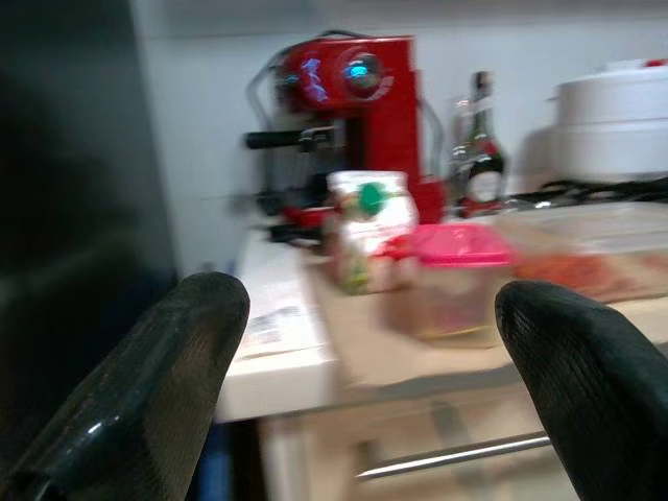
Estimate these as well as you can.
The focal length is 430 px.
<question>Do you think the green cap at (372, 193) is too wide for the gripper fingers if they open to 38 mm? Reply YES or NO.</question>
<answer>NO</answer>
<question>The pink lid at (446, 245) needs to end up where the green cap at (372, 193) is; how far left/right, up/down and forward/back should it go by the camera's axes? [mm]</question>
<answer>45 left, then 49 up, then 91 forward</answer>
